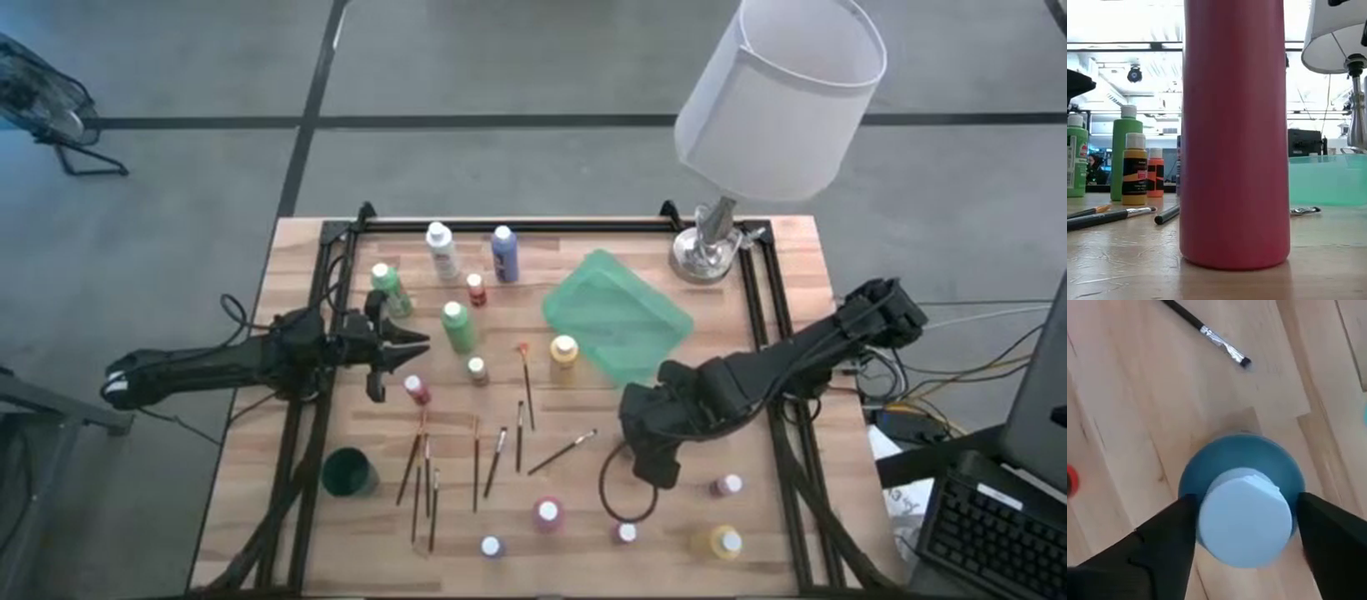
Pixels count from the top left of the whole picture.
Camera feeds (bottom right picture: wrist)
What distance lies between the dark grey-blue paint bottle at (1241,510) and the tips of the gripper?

Around 2.3 centimeters.

